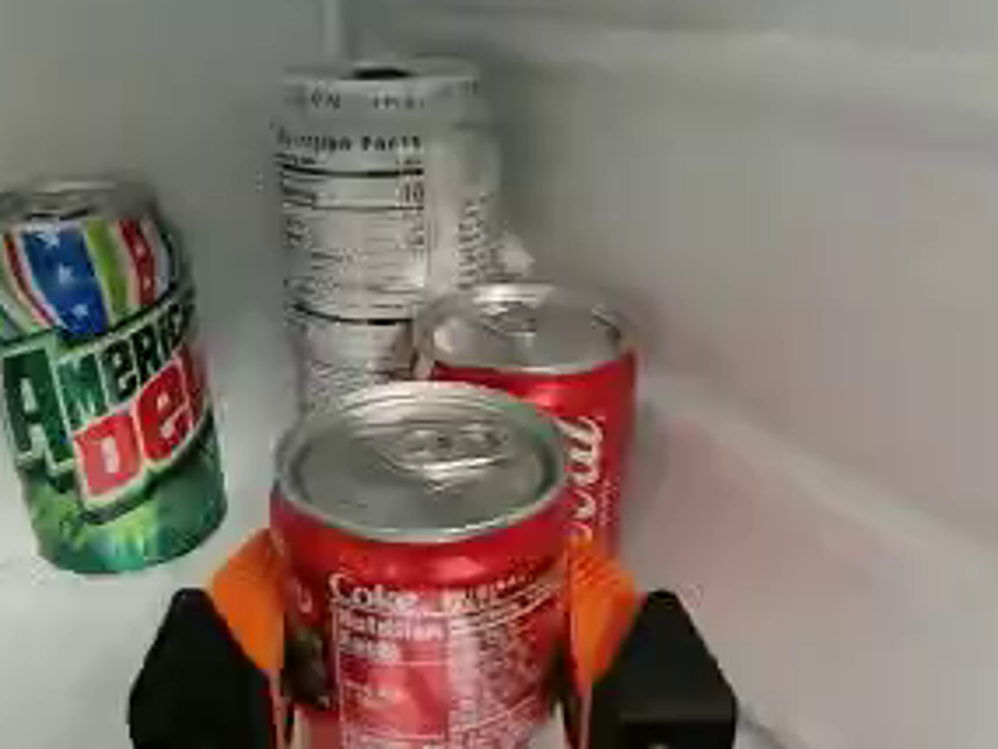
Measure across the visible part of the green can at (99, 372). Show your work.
Physical size ~ 5.9 cm
Endpoints: (1, 400), (196, 345)
Apparent size = sqrt((196 - 1)**2 + (400 - 345)**2) = 203 px
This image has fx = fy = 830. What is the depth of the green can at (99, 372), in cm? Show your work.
Distance from the camera = focal length * physical size / apparent size = 830 * 5.9 / 203 = 24.1 cm
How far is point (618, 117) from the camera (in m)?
0.203
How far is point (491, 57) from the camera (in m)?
0.239
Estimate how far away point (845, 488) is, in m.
0.175
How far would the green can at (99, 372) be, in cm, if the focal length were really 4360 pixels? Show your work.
Distance from the camera = focal length * physical size / apparent size = 4360 * 5.9 / 203 = 126.7 cm
